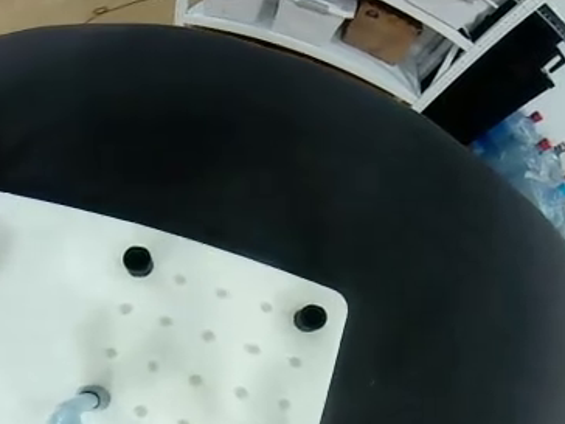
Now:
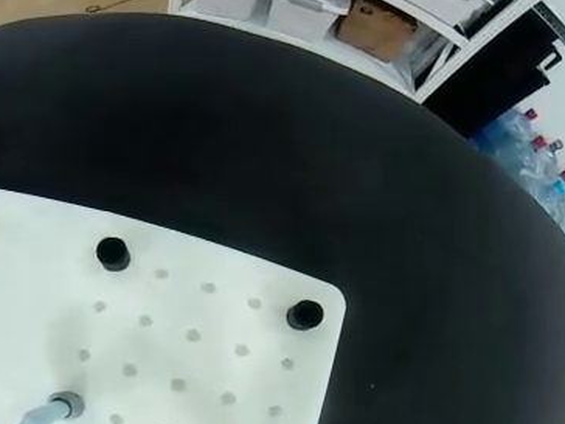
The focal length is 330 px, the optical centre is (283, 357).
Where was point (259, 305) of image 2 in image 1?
[270, 308]
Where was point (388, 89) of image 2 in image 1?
[388, 95]
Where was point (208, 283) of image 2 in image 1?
[223, 288]
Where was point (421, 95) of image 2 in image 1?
[426, 98]
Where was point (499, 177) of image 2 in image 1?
[500, 181]
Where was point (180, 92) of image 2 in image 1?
[194, 107]
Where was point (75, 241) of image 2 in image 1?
[102, 249]
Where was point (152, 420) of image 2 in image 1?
[172, 411]
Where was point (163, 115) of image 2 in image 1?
[179, 130]
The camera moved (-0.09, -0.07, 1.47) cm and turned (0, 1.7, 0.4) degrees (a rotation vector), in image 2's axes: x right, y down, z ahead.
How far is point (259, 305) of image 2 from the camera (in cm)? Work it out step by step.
In image 1: (270, 308)
Lens distortion: small
Corrected for the turn = (270, 308) rotated by (0, -1.7, -0.4) degrees = (260, 308)
Shift in y = 308 - 305 = 3 px, too small to triangulate
Estimated depth ≈ 13.3 cm
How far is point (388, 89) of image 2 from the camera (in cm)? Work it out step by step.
In image 1: (388, 95)
Lens distortion: too large to triangulate
Estimated depth ≈ 17.9 cm
